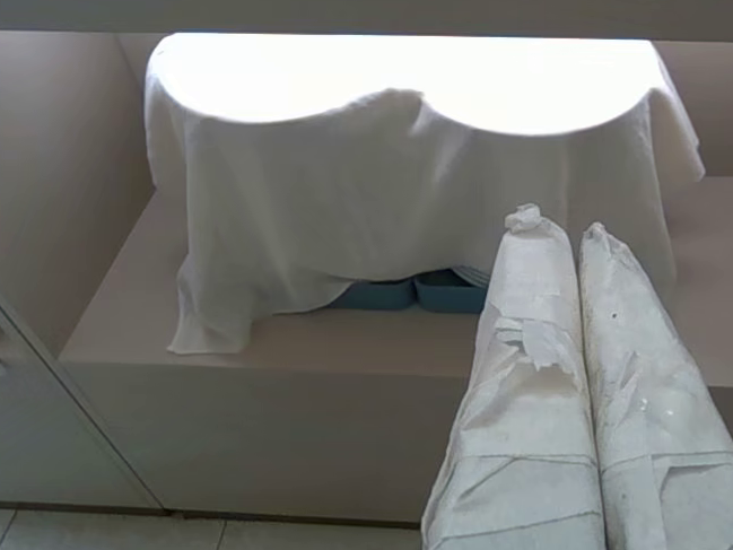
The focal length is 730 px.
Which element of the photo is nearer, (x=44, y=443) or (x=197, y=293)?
(x=197, y=293)

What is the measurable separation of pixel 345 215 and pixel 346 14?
287 mm

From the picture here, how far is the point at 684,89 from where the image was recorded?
85.3 centimetres

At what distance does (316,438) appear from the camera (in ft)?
3.01

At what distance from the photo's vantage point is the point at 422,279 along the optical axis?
816 mm

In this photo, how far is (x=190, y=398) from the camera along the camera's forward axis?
0.89 meters

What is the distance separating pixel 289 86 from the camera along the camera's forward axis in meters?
0.73

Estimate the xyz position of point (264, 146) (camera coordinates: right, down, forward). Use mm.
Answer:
(-91, -120, 719)

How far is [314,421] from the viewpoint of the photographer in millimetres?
887

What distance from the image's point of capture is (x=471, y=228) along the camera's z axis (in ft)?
2.36

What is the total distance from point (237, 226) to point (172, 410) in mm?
268

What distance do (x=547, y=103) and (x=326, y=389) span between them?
39.4 cm

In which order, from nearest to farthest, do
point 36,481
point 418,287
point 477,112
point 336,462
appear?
point 477,112 → point 418,287 → point 336,462 → point 36,481

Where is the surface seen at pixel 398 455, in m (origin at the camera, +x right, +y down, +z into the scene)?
(0.041, 0.227, 0.919)

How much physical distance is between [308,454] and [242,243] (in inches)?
12.18

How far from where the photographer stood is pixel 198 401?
894 mm

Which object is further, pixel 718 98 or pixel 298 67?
pixel 718 98

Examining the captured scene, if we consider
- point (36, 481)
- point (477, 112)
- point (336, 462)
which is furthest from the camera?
point (36, 481)

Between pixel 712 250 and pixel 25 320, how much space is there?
0.77 meters

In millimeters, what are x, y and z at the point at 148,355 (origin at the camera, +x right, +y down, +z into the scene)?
(-233, 89, 859)

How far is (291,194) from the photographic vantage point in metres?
0.74

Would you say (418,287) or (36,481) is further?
(36,481)

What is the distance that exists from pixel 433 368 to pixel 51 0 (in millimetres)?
470
